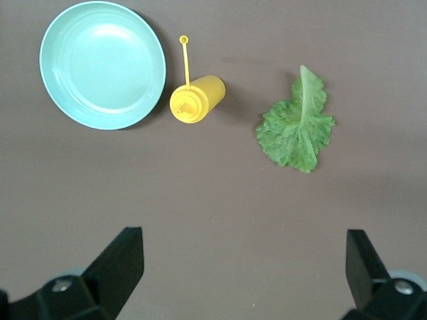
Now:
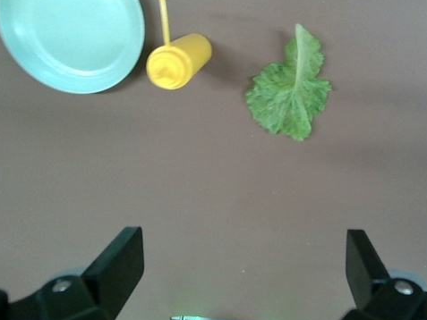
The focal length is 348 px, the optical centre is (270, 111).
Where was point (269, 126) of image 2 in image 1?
[278, 159]
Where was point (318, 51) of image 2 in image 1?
[321, 89]
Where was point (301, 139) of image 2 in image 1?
[307, 171]
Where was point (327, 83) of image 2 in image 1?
[330, 118]
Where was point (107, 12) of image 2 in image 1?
[134, 57]
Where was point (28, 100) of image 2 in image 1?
[59, 136]
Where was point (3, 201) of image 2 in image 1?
[29, 232]
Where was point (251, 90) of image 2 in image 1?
[261, 126]
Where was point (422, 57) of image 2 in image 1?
[418, 94]
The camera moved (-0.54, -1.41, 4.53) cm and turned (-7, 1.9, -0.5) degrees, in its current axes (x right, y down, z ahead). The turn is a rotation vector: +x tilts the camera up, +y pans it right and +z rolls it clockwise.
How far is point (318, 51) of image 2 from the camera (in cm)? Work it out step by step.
Same point in image 1: (321, 89)
Lens distortion: small
Without the rotation = (321, 89) rotated by (7, -1.9, 0.5) degrees = (310, 46)
Shift in x = 310 - 318 = -8 px, too small to triangulate
Depth ≈ 48.4 cm
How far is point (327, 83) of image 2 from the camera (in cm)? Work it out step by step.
Same point in image 1: (330, 118)
Lens distortion: small
Without the rotation = (330, 118) rotated by (7, -1.9, 0.5) degrees = (319, 76)
Shift in x = 319 - 327 = -8 px, too small to triangulate
Depth ≈ 50.5 cm
